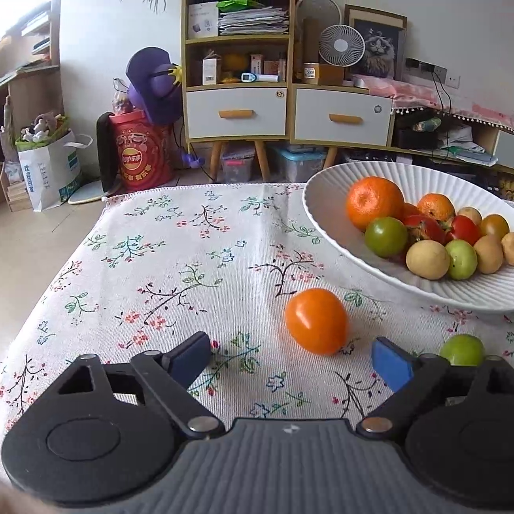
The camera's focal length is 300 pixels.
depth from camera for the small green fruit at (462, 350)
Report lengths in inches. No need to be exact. 5
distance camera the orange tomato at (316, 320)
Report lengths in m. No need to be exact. 0.14
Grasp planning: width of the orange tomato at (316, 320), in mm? 31
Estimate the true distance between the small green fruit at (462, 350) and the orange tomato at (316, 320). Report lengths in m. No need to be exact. 0.08
